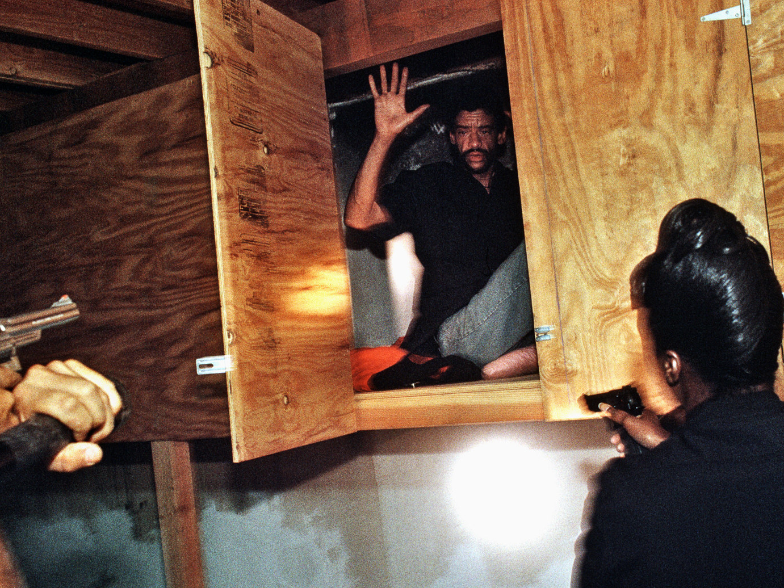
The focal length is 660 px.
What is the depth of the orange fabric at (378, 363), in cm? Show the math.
Edge pixels: (350, 354), (407, 354)
Actual size ~ 25.6 cm
Size in the image = 407 - 350 = 57 px
Depth = focal length * actual size / size in the image = 660 * 25.6 / 57 = 296.4 cm
